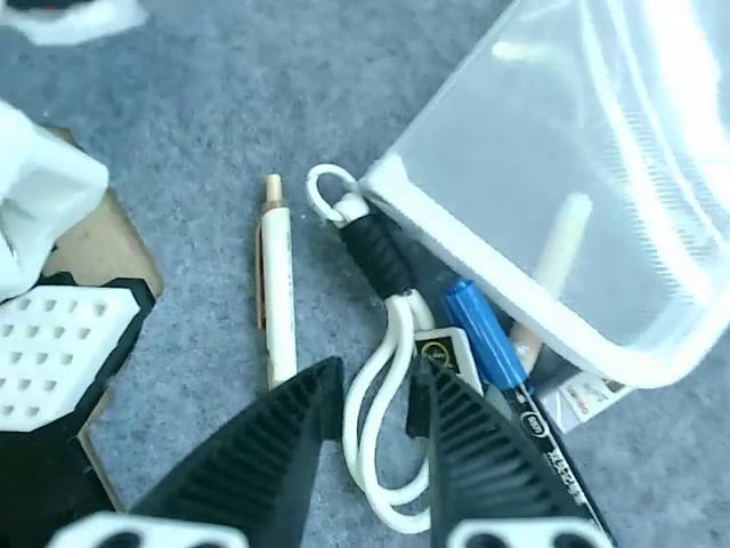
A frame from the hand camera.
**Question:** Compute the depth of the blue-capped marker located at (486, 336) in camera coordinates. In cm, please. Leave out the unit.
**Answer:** 18.1

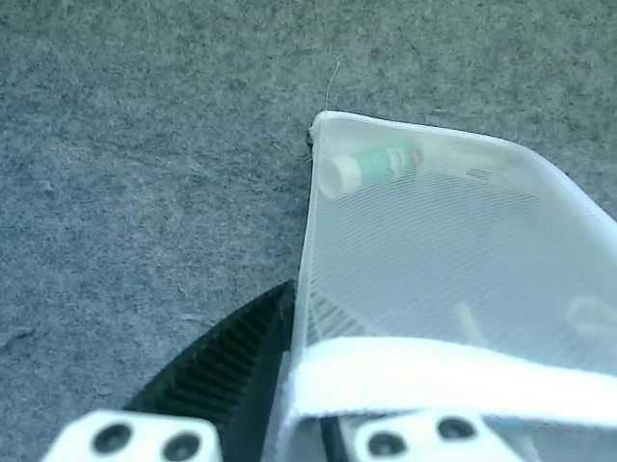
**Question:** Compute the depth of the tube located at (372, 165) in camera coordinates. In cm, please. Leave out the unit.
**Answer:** 24.1

